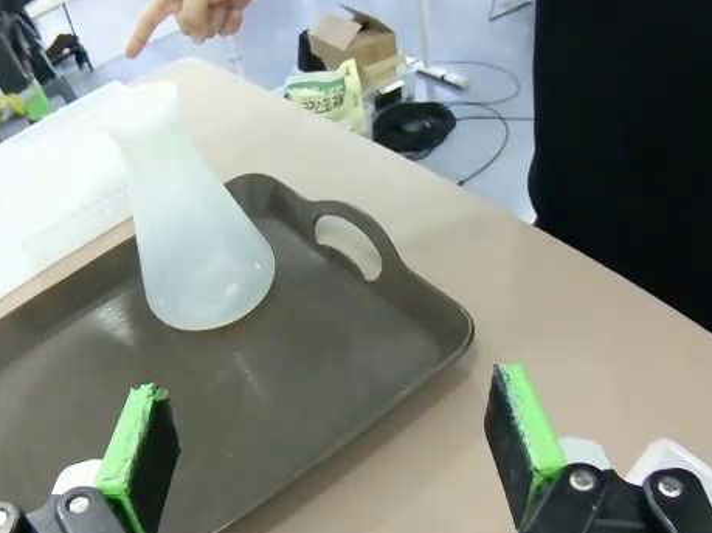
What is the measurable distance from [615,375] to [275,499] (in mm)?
223

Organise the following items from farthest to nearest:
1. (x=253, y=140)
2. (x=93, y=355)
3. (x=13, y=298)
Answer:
(x=253, y=140) → (x=13, y=298) → (x=93, y=355)

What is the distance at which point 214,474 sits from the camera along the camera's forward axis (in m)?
0.320

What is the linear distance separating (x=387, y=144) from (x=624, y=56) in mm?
1851

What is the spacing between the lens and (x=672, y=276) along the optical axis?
421mm

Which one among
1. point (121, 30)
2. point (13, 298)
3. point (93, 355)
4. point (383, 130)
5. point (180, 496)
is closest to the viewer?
point (180, 496)

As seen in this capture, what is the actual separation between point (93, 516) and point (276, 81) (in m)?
3.002

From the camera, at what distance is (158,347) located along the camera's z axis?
1.314ft

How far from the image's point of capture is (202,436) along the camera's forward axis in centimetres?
34.1

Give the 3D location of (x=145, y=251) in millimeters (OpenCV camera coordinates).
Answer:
(-145, -10, 368)

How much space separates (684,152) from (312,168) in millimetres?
342

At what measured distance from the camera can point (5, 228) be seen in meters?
0.444

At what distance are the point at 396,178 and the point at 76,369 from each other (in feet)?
1.062

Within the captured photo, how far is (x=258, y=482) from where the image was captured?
1.027ft

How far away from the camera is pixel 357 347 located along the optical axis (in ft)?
1.231

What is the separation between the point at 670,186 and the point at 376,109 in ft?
6.612

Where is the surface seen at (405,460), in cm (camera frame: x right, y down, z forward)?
(3.0, 11.3, 31.4)

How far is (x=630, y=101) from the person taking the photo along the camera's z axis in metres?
0.371

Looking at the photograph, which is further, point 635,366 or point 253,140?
point 253,140

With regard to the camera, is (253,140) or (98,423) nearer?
(98,423)

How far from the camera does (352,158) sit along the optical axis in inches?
21.58

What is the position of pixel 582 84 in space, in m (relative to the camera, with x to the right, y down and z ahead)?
(0.180, -0.142, 0.404)

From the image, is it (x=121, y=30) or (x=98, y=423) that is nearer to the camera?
(x=98, y=423)
